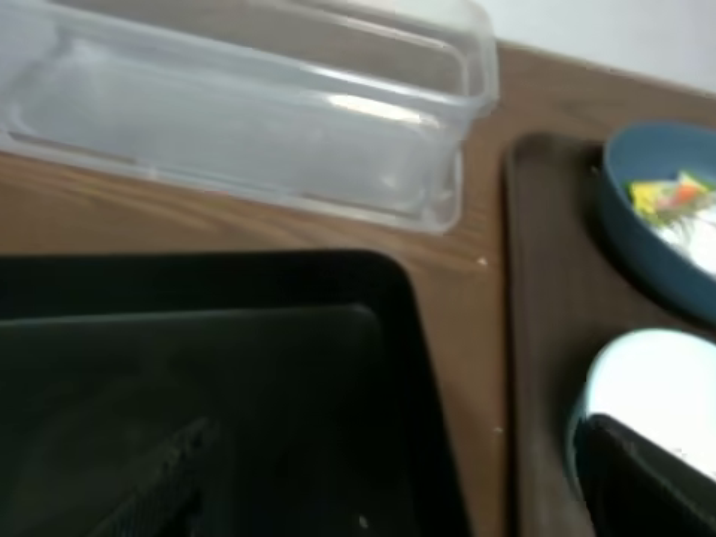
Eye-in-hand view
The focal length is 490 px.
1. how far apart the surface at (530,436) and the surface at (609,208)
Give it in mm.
166 mm
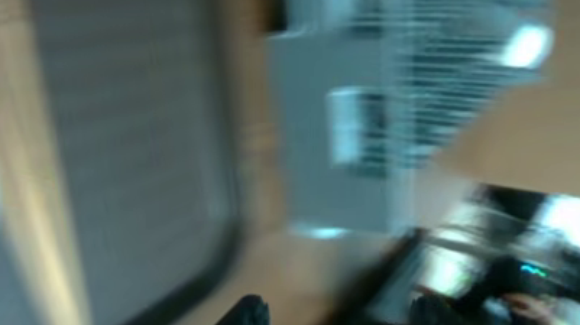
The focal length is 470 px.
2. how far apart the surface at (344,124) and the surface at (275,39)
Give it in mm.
75 mm
